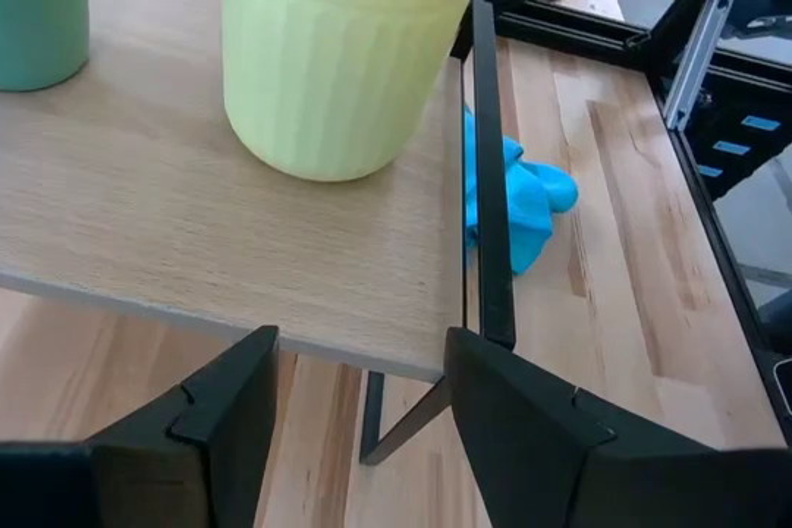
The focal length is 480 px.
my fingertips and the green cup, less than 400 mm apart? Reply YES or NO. YES
